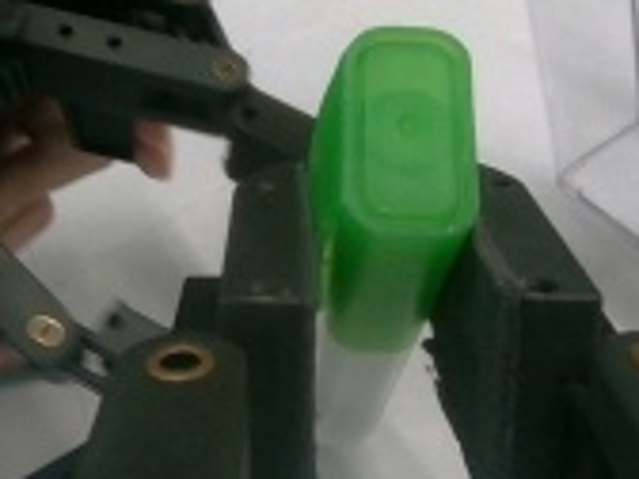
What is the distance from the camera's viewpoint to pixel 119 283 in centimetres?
29.0

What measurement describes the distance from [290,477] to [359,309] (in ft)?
0.096

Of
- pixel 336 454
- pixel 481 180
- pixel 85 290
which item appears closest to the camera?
pixel 481 180

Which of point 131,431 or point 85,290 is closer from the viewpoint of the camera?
point 131,431

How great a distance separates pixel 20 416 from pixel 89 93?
12.9 centimetres

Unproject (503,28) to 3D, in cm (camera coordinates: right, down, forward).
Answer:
(7.3, -8.4, 32.4)

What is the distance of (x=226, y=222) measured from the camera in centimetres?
29.5

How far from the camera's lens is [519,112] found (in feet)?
0.944

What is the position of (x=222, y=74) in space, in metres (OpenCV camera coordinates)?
(-0.020, -0.034, 0.166)

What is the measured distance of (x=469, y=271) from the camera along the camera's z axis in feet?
0.287

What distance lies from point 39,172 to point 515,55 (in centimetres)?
18.4

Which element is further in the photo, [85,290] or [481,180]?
[85,290]

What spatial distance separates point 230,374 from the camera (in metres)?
0.068

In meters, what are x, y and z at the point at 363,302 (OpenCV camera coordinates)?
(0.005, 0.007, 0.101)

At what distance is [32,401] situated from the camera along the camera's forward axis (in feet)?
0.859

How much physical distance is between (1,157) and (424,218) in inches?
6.00

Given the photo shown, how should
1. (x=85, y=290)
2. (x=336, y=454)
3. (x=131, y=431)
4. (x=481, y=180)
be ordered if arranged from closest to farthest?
(x=131, y=431)
(x=481, y=180)
(x=336, y=454)
(x=85, y=290)

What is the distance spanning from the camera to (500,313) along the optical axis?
0.257ft

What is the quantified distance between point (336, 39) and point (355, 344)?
9.95 inches

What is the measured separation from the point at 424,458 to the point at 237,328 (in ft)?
0.465

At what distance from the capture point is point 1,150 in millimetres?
207

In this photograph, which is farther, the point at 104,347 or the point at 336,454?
the point at 336,454

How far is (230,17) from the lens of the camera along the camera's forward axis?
396 millimetres
